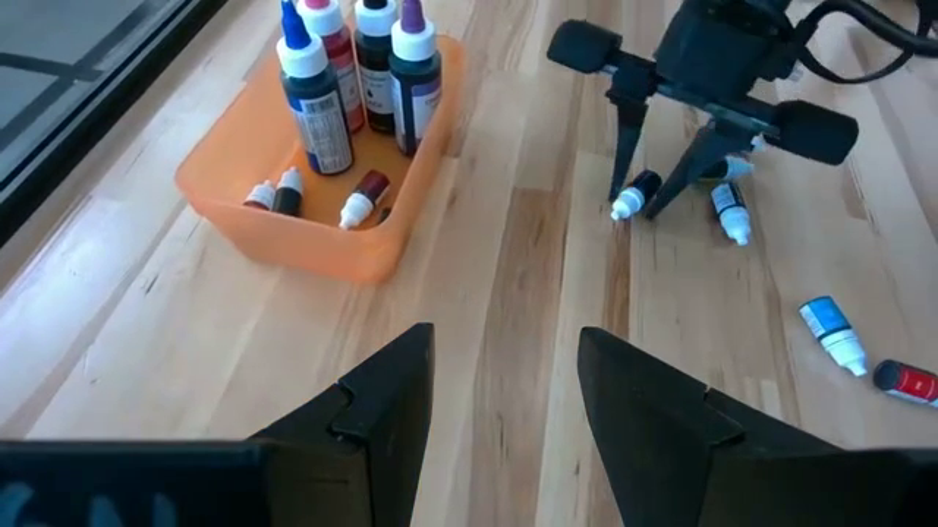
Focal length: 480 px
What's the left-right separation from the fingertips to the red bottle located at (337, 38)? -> left: 10 cm
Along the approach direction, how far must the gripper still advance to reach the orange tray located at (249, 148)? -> 24 cm
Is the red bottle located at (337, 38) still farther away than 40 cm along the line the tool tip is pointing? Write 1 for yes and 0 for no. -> 0
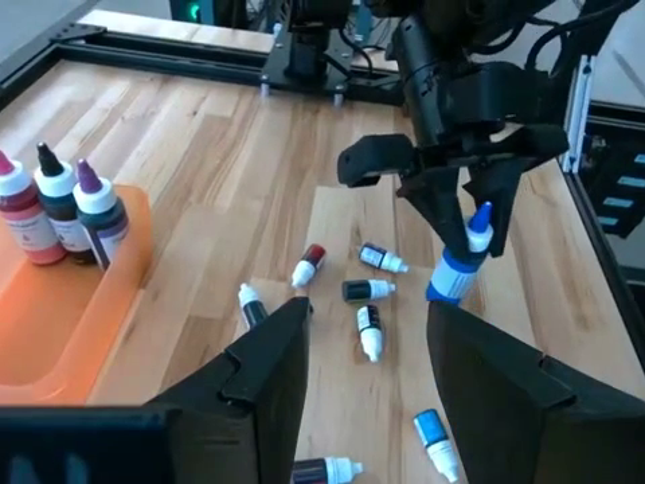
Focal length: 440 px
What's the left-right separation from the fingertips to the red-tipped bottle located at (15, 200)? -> left: 26 cm
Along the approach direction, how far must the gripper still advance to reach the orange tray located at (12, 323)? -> 21 cm
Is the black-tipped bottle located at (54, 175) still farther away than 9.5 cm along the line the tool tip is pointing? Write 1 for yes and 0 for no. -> 1
